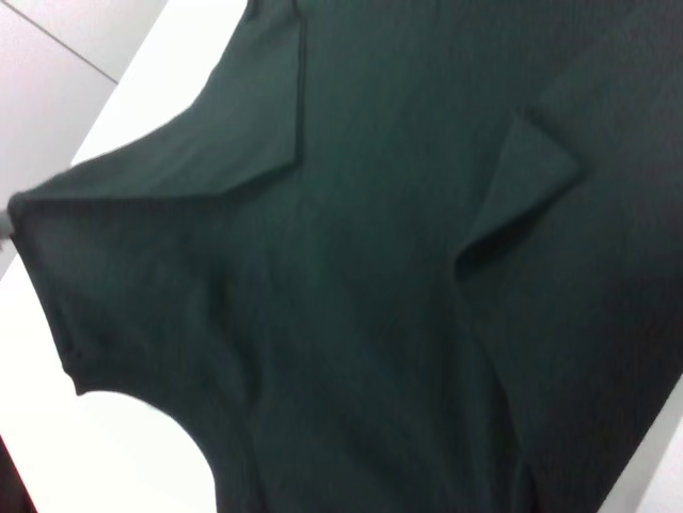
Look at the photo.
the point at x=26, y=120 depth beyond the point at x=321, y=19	415 mm
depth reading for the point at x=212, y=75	603 mm
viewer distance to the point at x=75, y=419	477 mm
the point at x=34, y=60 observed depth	902 mm
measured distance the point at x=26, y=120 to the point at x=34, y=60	85 mm
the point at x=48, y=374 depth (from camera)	542 mm
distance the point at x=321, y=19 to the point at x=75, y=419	356 mm
